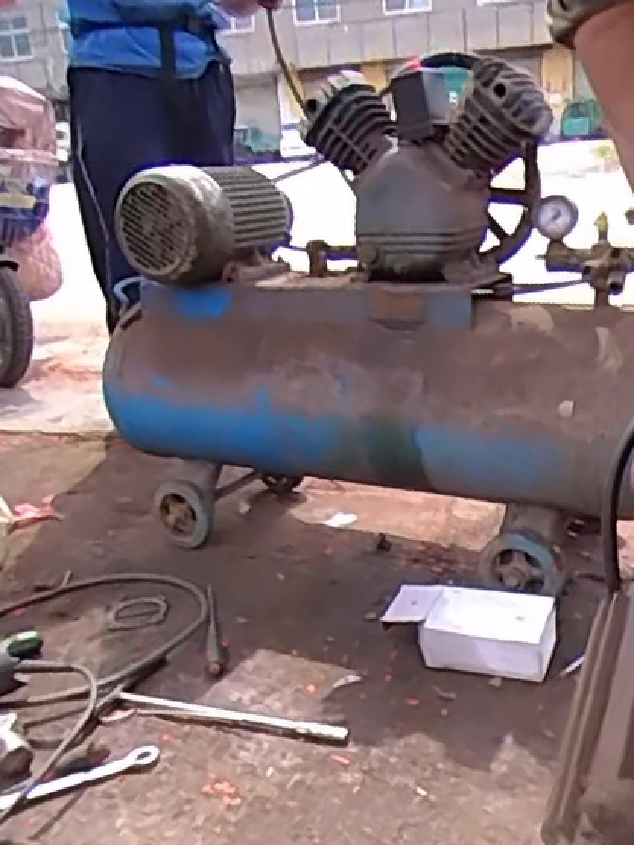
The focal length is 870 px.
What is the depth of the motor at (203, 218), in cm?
132.8
